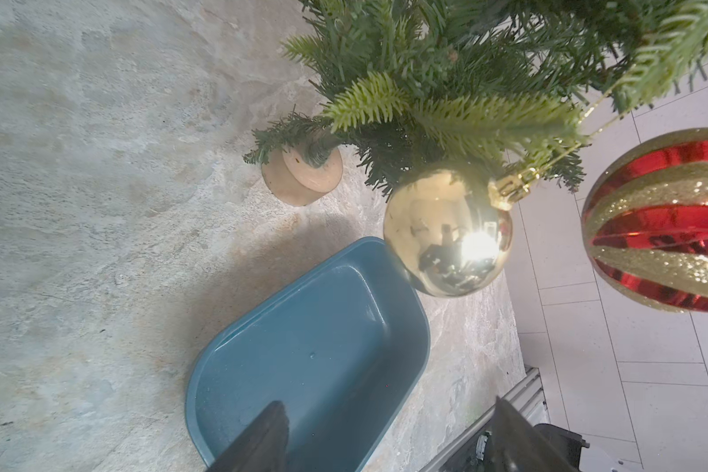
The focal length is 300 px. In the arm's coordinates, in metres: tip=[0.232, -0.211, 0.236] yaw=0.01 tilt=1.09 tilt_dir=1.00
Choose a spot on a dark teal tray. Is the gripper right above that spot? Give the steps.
Dark teal tray: at (328, 350)
Going straight down, the gripper lands at: (196, 381)
Error right in the picture ≈ 0.125 m
Error up in the picture ≈ 0.025 m
Picture right, in the arm's axes = (cos(yaw), sin(yaw)) = (cos(0.01), sin(0.01)) = (1.000, 0.010)
Picture up, in the arm's axes = (-sin(yaw), cos(yaw)) = (-0.010, 1.000)
Move = error right × picture right + error up × picture up = 0.125 × (1.000, 0.010) + 0.025 × (-0.010, 1.000) = (0.125, 0.026) m
Goal = tip + move = (0.232, -0.211) + (0.125, 0.026) = (0.357, -0.185) m
Distance to move = √(0.125² + 0.026²) = 0.128 m
Lined up (within 0.02 m)? 0.128 ≥ 0.02, so no
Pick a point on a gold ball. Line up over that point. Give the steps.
Gold ball: at (446, 222)
Going straight down, the gripper lands at: (196, 381)
Error right in the picture ≈ 0.015 m
Error up in the picture ≈ 0.060 m
Picture right, in the arm's axes = (cos(yaw), sin(yaw)) = (cos(0.01), sin(0.01)) = (1.000, 0.010)
Picture up, in the arm's axes = (-sin(yaw), cos(yaw)) = (-0.010, 1.000)
Move = error right × picture right + error up × picture up = 0.015 × (1.000, 0.010) + 0.060 × (-0.010, 1.000) = (0.014, 0.060) m
Goal = tip + move = (0.232, -0.211) + (0.014, 0.060) = (0.246, -0.151) m
Distance to move = √(0.014² + 0.060²) = 0.062 m
Lined up before the move (within 0.02 m)? 0.062 ≥ 0.02, so no
